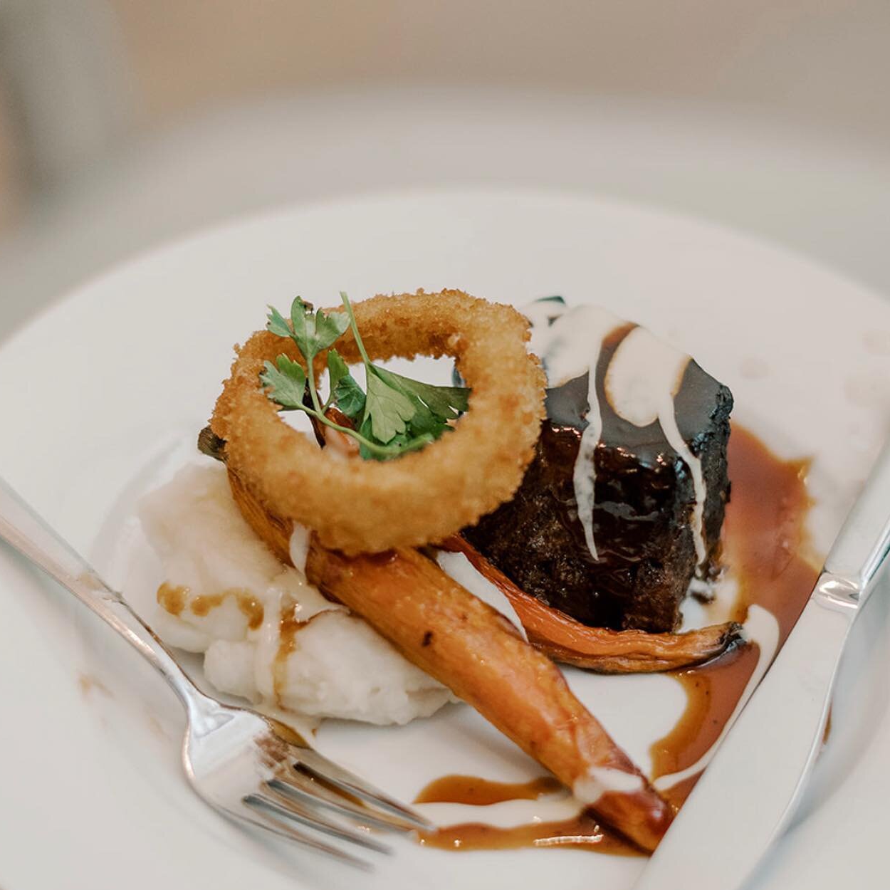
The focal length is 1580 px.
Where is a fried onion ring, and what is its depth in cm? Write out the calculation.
Location: (411, 477)
Endpoints: (244, 480), (544, 377)
Span in pixels = sqrt((544 - 244)^2 + (480 - 377)^2) = 317 px
Actual span: about 8.0 cm
Distance from the camera = focal length * actual span / span in pixels = 1580 * 8.0 / 317 = 39.9 cm
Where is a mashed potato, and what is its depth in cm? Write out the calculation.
Location: (268, 615)
Endpoints: (139, 508), (406, 723)
Span in pixels = sqrt((406 - 139)^2 + (723 - 508)^2) = 343 px
Actual span: about 8.9 cm
Distance from the camera = focal length * actual span / span in pixels = 1580 * 8.9 / 343 = 41.0 cm
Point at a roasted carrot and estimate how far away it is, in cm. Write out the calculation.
Location: (478, 668)
Endpoints: (228, 471), (668, 821)
Span in pixels = sqrt((668 - 228)^2 + (821 - 471)^2) = 562 px
Actual span: about 14.1 cm
Distance from the camera = focal length * actual span / span in pixels = 1580 * 14.1 / 562 = 39.6 cm
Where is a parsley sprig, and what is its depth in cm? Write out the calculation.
Location: (369, 407)
Endpoints: (267, 326), (438, 436)
Span in pixels = sqrt((438 - 267)^2 + (436 - 326)^2) = 203 px
Actual span: about 5.3 cm
Distance from the camera = focal length * actual span / span in pixels = 1580 * 5.3 / 203 = 41.3 cm
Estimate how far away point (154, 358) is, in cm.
46.6
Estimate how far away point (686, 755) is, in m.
0.40
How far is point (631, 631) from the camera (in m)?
0.43
